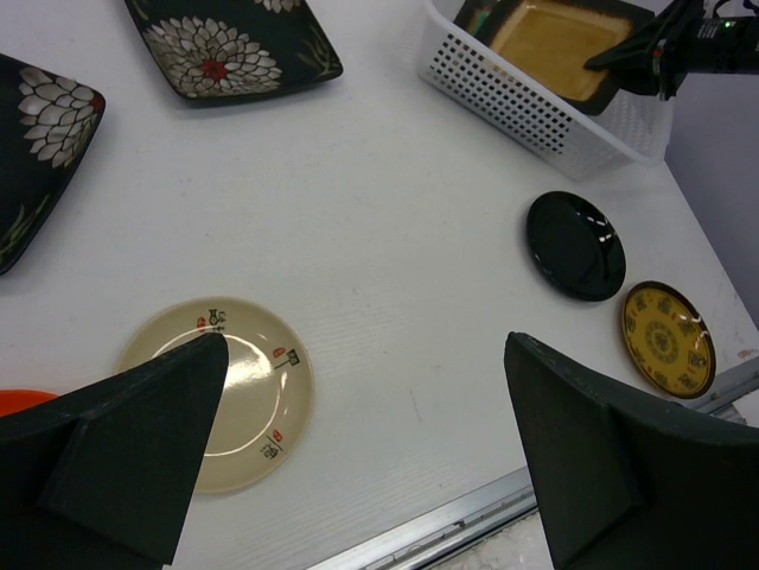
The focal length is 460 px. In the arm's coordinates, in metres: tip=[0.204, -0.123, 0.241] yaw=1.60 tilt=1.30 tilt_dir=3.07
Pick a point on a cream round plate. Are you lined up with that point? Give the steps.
Cream round plate: at (267, 398)
Going straight down, the gripper lands at: (264, 426)
Gap right in the image ≈ 0.001 m
Gap up in the image ≈ 0.023 m
Image right, in the arm's axes = (cos(yaw), sin(yaw)) = (cos(1.60), sin(1.60)) = (-0.029, 1.000)
Image up, in the arm's axes = (-sin(yaw), cos(yaw)) = (-1.000, -0.029)
Move = gap right × image right + gap up × image up = 0.001 × (-0.029, 1.000) + 0.023 × (-1.000, -0.029) = (-0.023, 0.000) m
New position = tip + move = (0.204, -0.123) + (-0.023, 0.000) = (0.181, -0.123) m
Distance to move = √((-0.023)² + 0.000²) = 0.023 m
Lined up (within 0.02 m)? 0.023 ≥ 0.02, so no
